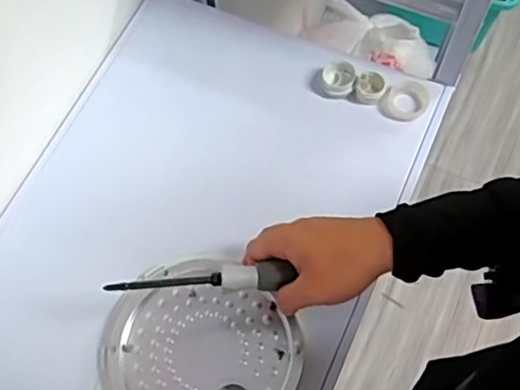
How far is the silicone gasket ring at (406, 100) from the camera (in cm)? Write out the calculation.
Endpoints: (379, 101), (429, 101)
True size ≈ 5.8 cm
Size in the image = 429 - 379 = 50 px
Focal length ≈ 590 px
Distance = focal length * true size / size in the image = 590 * 5.8 / 50 = 68.4 cm
